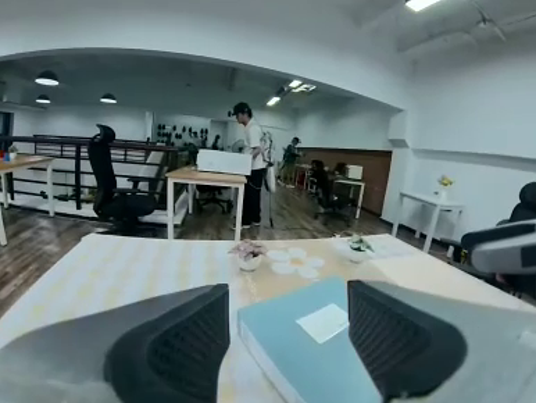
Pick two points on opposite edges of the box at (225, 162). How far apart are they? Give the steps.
Physical span ≈ 62.0 cm
Edges: (197, 160), (251, 164)
Span in pixels = √((251 - 197)² + (164 - 160)²) = 54 px
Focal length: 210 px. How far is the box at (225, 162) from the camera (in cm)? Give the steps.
Distance from the camera = focal length · physical span / span in pixels = 210 · 62.0 / 54 = 241.1 cm
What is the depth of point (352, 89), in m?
2.81
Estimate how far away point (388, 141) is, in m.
3.78
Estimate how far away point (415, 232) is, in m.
3.12
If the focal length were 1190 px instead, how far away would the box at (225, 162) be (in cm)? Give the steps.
Distance from the camera = focal length · physical span / span in pixels = 1190 · 62.0 / 54 = 1366.3 cm
